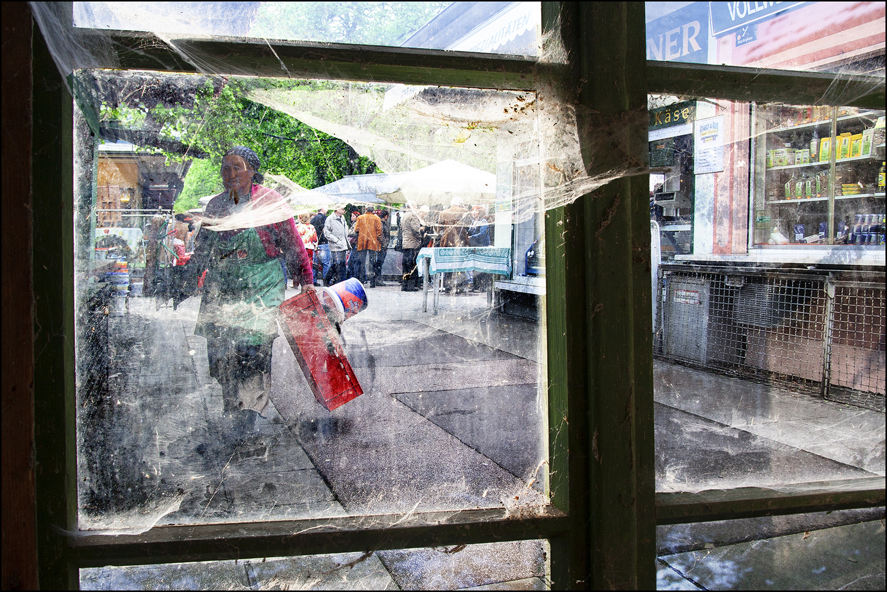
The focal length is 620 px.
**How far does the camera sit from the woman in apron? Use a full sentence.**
In camera coordinates, the woman in apron has a depth of 10.8 feet.

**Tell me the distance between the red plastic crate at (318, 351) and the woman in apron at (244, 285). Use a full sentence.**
The red plastic crate at (318, 351) and the woman in apron at (244, 285) sit about 1.7 feet from each other.

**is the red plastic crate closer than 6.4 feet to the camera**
no

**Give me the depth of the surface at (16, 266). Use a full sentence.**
The surface at (16, 266) has a depth from the camera of 8.4 feet.

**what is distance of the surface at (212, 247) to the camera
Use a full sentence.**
From where the picture was taken, the surface at (212, 247) is about 10.5 feet away.

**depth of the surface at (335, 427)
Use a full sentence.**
The surface at (335, 427) is at a depth of 11.4 feet.

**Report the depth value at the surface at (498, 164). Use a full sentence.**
From where the picture was taken, the surface at (498, 164) is about 11.2 feet away.

